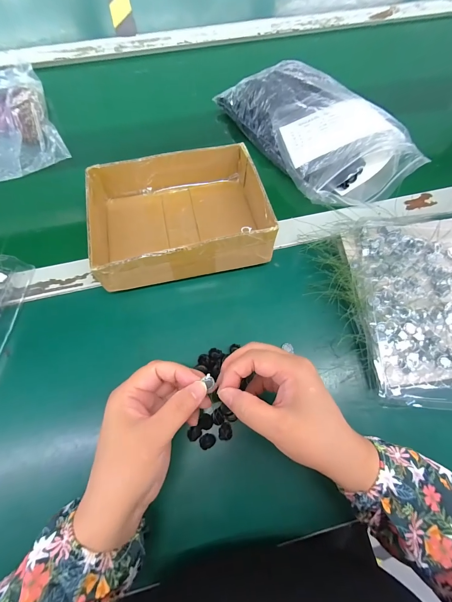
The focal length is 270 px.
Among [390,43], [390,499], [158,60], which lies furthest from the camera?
[390,43]

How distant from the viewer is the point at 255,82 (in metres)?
0.419

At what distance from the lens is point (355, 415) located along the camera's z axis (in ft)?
0.986

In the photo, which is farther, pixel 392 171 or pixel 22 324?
pixel 392 171

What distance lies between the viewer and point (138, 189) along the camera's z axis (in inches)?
15.08

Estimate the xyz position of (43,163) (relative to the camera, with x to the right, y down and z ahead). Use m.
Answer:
(-0.274, -0.207, 0.410)

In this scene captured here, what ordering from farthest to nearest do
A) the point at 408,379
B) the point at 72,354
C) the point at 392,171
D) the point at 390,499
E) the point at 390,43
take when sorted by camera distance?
the point at 390,43 > the point at 392,171 > the point at 72,354 > the point at 408,379 > the point at 390,499

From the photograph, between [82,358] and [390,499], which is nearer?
[390,499]

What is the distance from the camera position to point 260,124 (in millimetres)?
405

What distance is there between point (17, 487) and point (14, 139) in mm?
468

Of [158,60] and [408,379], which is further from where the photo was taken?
[158,60]

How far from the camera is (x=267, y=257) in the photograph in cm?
33.0

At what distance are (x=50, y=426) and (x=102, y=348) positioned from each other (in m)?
0.092

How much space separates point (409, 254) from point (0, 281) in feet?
1.619

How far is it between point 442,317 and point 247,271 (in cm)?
22.2

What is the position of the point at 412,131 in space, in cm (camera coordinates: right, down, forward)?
(60.6, -55.0, 88.6)

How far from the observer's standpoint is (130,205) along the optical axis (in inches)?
15.07

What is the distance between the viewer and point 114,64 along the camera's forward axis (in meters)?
0.494

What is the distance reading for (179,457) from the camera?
0.297 metres

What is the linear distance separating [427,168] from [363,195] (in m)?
0.822

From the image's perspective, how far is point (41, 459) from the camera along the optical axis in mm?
276

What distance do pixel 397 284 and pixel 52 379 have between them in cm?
40.2

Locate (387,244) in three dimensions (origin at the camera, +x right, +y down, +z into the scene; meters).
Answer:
(0.197, -0.069, 0.333)
